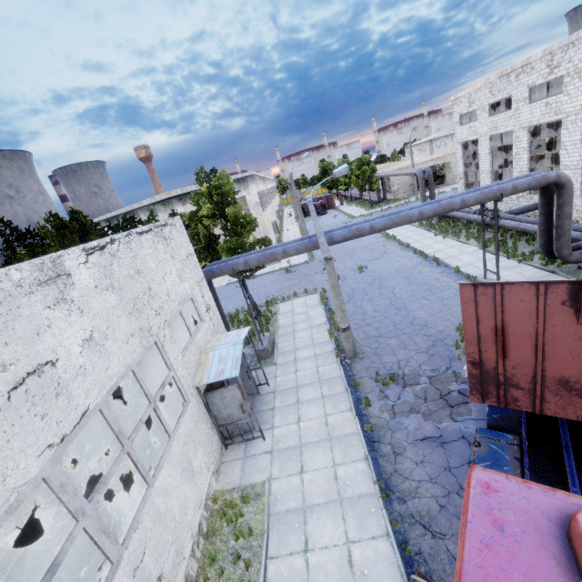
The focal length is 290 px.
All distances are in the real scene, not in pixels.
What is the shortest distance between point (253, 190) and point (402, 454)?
99.7 feet

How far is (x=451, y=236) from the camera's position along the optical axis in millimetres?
24875

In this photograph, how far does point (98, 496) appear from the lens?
5156 millimetres

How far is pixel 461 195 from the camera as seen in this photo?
1365 centimetres

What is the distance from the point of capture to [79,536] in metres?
8.77

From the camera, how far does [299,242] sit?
44.1 feet

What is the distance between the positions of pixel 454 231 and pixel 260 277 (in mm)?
18021

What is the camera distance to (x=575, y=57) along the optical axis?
693 inches

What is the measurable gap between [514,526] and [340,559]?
4.90 meters

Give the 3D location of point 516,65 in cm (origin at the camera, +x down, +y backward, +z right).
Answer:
(-1659, -2136, 1659)

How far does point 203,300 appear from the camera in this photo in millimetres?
12188

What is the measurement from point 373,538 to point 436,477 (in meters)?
2.26

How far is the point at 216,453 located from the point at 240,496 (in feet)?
5.40

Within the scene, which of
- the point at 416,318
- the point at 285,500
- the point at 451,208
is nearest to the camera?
the point at 285,500

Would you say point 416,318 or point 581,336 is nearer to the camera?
point 581,336

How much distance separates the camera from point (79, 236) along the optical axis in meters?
17.9

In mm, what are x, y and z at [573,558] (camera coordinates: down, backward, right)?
(2739, -2977, 2888)

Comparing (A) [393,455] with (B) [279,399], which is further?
(B) [279,399]

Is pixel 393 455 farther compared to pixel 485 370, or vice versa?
pixel 393 455

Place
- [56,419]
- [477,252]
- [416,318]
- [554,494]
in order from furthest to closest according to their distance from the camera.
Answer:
[477,252] → [416,318] → [56,419] → [554,494]

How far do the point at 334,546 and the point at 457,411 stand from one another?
211 inches

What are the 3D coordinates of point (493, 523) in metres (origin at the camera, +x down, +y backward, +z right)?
(2.73, -3.41, 2.37)

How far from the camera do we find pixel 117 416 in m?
13.9
